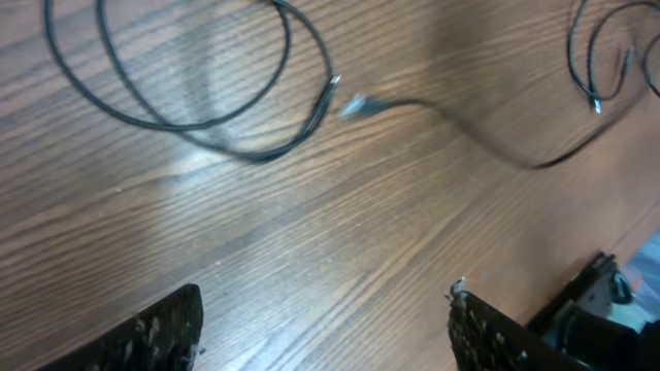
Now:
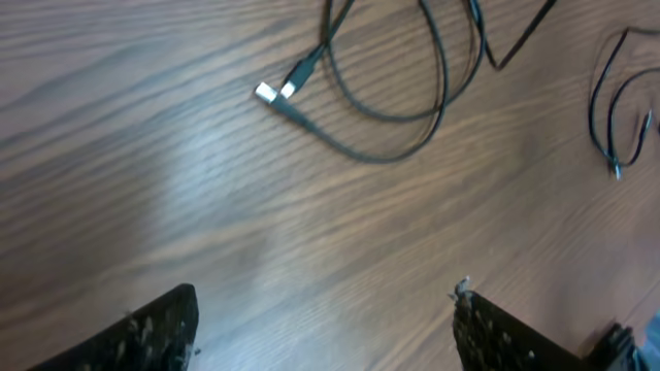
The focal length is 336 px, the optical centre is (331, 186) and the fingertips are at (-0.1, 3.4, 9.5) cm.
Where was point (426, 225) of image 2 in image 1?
[407, 153]
